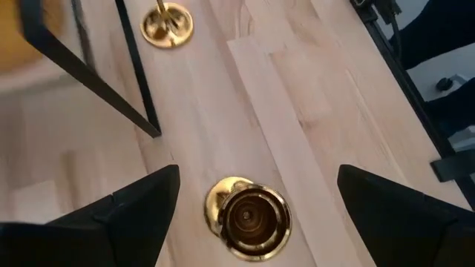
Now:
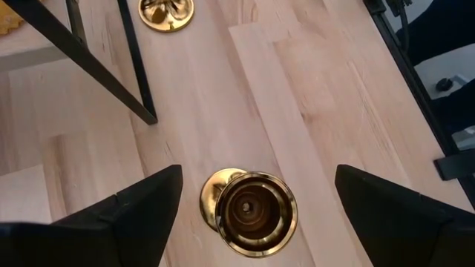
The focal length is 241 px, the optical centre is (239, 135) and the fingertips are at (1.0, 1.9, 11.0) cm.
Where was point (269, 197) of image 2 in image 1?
[266, 206]
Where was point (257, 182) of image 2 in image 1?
[255, 193]
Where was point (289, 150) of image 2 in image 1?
[288, 157]
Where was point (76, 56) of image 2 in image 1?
[87, 82]
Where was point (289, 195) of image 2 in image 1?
[283, 204]
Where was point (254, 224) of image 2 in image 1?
[254, 231]
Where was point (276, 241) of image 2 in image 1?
[272, 247]
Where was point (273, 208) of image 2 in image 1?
[270, 216]
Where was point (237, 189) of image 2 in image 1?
[237, 199]
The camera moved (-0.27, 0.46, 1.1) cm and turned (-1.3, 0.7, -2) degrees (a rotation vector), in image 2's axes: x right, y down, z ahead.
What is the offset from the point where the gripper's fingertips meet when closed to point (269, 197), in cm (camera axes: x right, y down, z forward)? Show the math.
In image 1: (266, 206)
Lens distortion: small
Without the rotation = (266, 206) rotated by (1.3, -0.7, 2) degrees = (260, 201)
Parallax in x = 260 − 269 = -9 px, too small to triangulate
Estimated depth ≈ 10.6 cm
Right of the camera = (x − centre x) × depth / focal length = (269 − 239) × 10.6 / 241 = 1.3 cm
Down from the camera = (y − centre y) × depth / focal length = (197 − 135) × 10.6 / 241 = 2.7 cm
From the fingertips = (right, down, depth) − fingertips = (1.3, 2.7, 10.6) − (1.0, 1.9, 11.0) = (0.3, 0.8, -0.4) cm
Between the fingers? yes
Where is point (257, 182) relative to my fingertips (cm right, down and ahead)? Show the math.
In image 1: (255, 193)
Lens distortion: small
Without the rotation = (255, 193) rotated by (1.3, -0.7, 2) degrees = (250, 188)
Parallax in x = 250 − 257 = -7 px, too small to triangulate
Estimated depth ≈ 10.3 cm
Right of the camera = (x − centre x) × depth / focal length = (257 − 239) × 10.3 / 241 = 0.8 cm
Down from the camera = (y − centre y) × depth / focal length = (182 − 135) × 10.3 / 241 = 2.0 cm
From the fingertips = (right, down, depth) − fingertips = (0.8, 2.0, 10.3) − (1.0, 1.9, 11.0) = (-0.2, 0.1, -0.7) cm
Between the fingers? yes
